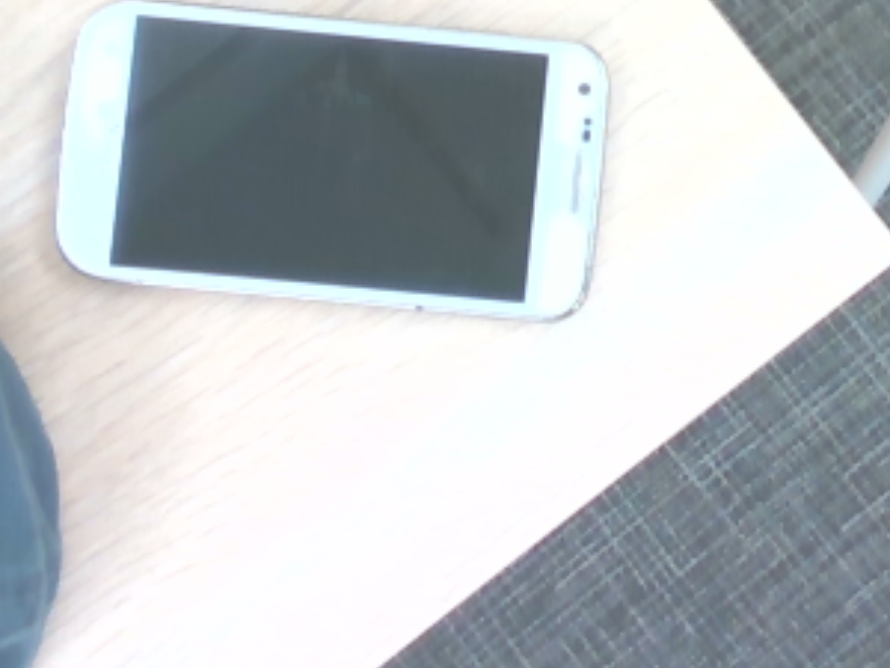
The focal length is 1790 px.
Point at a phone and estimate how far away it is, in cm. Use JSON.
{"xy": [274, 155], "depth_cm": 43.3}
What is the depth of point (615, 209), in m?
0.44
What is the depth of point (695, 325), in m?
0.44
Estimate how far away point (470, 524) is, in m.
0.44
